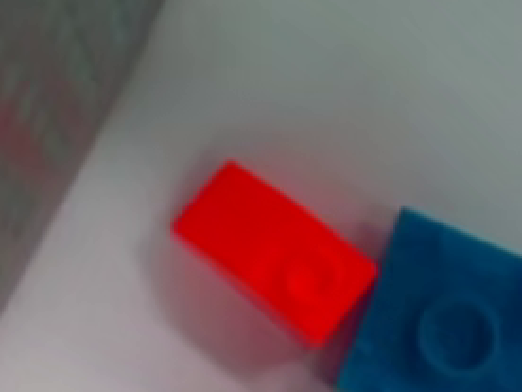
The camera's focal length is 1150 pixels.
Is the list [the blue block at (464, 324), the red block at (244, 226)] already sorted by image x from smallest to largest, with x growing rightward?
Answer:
no
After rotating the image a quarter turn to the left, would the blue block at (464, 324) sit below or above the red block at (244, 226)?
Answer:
above
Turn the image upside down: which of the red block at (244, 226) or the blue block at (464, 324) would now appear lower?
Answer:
the red block
